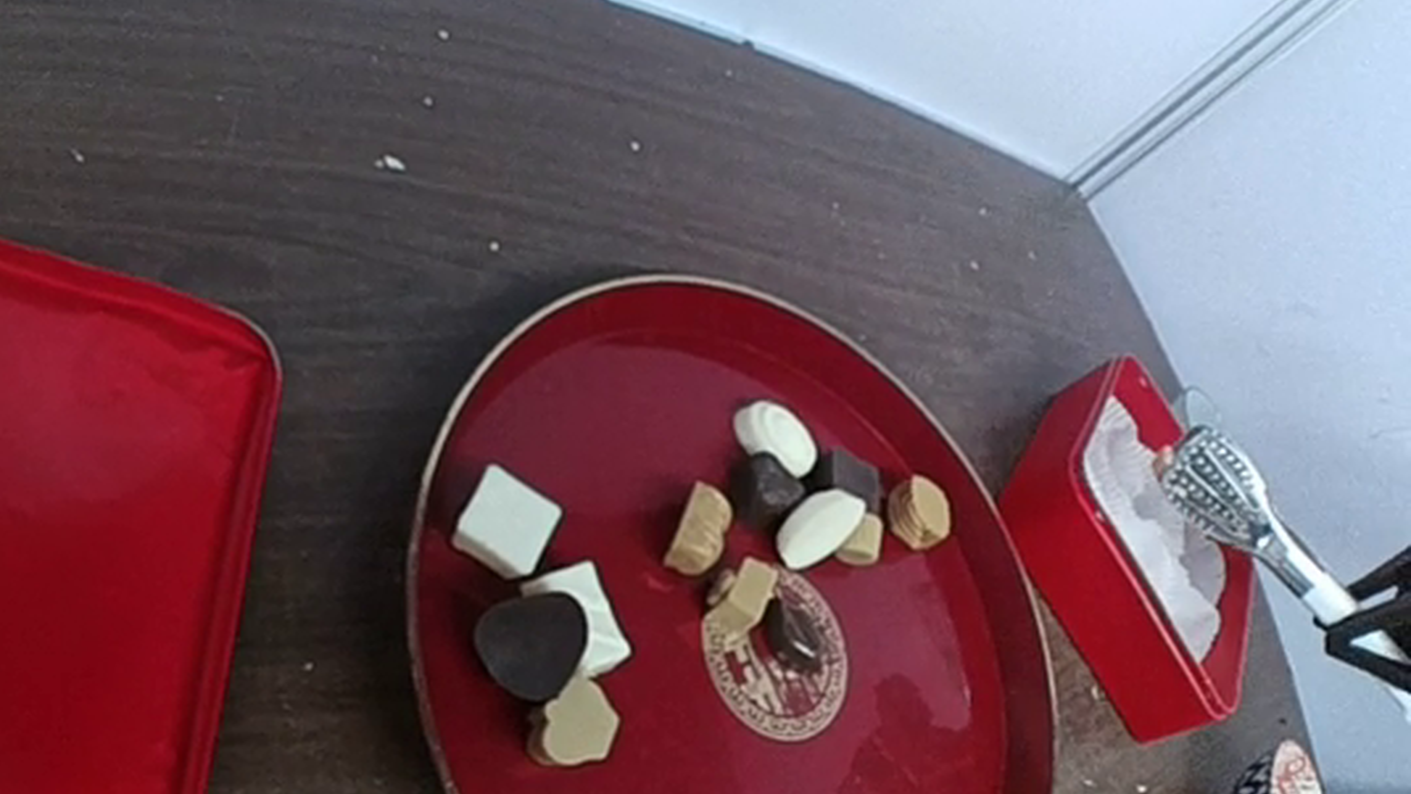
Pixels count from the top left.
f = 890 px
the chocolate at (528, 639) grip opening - 3.1 cm
